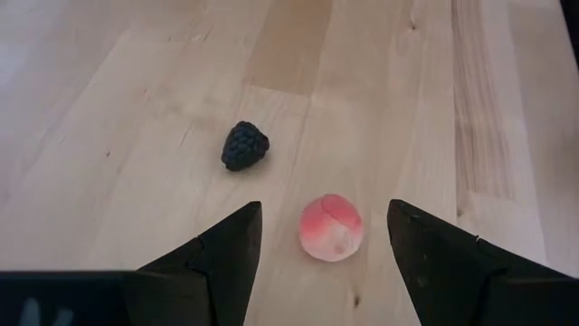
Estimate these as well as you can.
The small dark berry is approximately 26 mm in width.
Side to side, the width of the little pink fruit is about 31 mm.
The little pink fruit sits 136 mm from the camera.
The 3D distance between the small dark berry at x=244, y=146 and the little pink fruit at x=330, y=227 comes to 59 mm.
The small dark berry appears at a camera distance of 150 mm.
